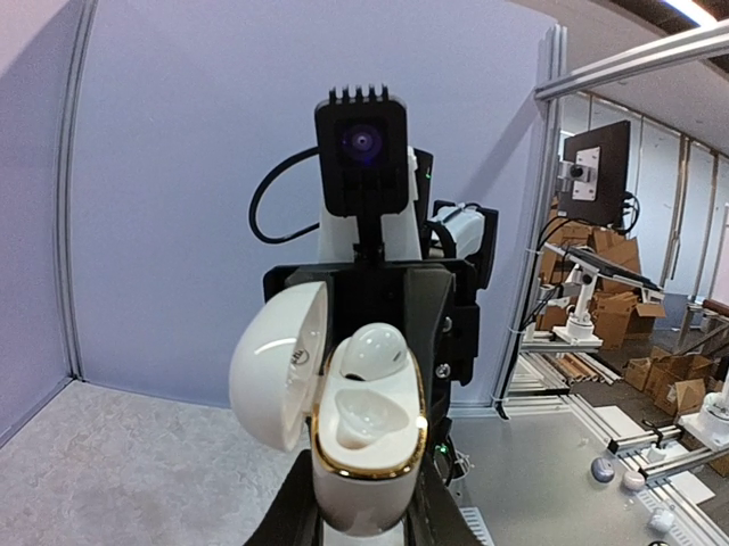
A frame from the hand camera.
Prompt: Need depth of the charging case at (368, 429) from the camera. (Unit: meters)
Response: 0.07 m

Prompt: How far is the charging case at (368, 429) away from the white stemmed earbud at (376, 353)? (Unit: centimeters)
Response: 2 cm

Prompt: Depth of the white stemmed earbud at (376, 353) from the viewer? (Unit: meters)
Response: 0.09 m

